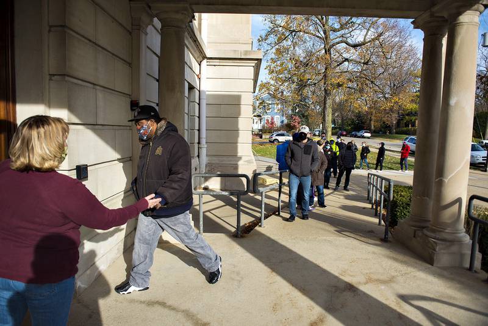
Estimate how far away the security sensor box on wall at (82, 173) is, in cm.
346.1
